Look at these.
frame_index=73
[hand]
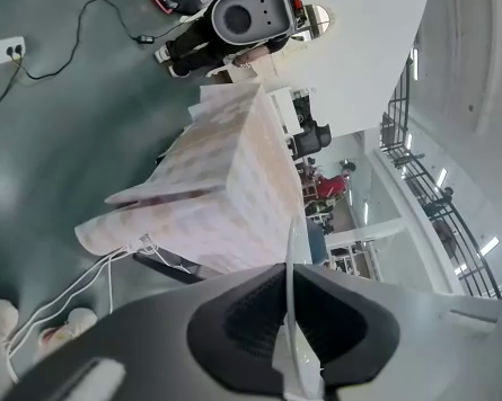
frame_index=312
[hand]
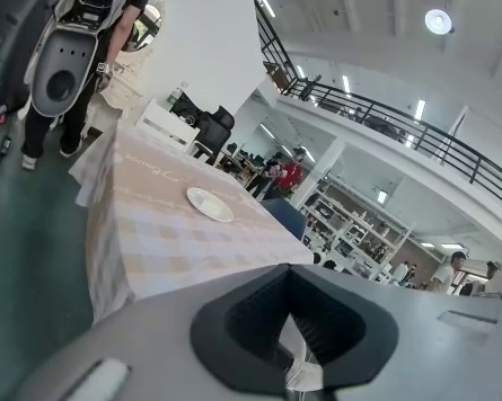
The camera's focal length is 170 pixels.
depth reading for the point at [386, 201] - 12ft
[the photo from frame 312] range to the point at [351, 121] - 9ft
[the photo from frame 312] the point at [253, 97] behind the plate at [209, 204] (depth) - 13ft
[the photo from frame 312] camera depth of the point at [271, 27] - 9ft
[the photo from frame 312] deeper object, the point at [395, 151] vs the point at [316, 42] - the point at [316, 42]
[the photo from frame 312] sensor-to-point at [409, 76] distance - 7ft
